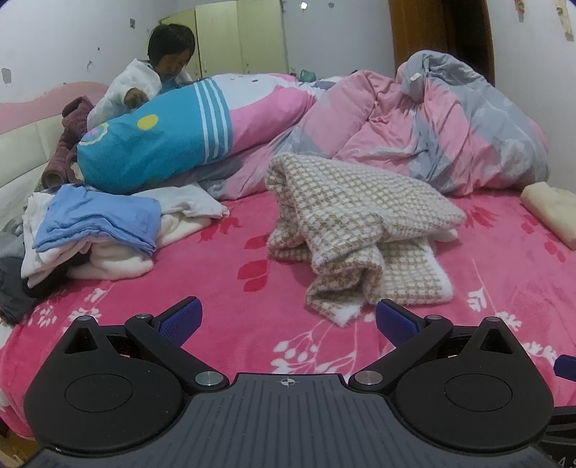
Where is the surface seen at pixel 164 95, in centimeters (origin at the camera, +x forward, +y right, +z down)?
(64.5, -36.8, -40.9)

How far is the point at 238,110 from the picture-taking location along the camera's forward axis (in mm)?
658

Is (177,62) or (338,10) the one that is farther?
(338,10)

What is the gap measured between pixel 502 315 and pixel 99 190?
34.69 inches

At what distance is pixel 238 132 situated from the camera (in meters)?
0.651

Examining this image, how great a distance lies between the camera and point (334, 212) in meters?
0.332

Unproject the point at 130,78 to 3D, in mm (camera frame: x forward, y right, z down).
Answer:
(743, -594, -587)

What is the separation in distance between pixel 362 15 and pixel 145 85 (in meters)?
2.064

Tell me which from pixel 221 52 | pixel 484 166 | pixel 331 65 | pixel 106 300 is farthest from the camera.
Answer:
pixel 331 65

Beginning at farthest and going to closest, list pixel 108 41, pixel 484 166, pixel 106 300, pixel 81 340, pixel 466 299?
pixel 108 41, pixel 484 166, pixel 106 300, pixel 466 299, pixel 81 340

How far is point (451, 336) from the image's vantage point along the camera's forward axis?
84 millimetres

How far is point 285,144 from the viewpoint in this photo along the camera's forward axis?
0.691 metres

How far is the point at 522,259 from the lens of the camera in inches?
13.77

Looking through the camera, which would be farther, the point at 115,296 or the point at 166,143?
the point at 166,143

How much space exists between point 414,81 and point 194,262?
30.37 inches

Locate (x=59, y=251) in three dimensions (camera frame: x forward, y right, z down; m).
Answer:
(0.341, -0.404, 0.026)

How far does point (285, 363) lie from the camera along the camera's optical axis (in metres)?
0.262

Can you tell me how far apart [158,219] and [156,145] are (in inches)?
8.62

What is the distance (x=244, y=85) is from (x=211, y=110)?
16.7 cm

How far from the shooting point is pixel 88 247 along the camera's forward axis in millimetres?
404

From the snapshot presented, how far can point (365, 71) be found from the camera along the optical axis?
74.3 cm

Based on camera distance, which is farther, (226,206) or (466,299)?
(226,206)

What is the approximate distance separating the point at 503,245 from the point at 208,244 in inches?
22.65
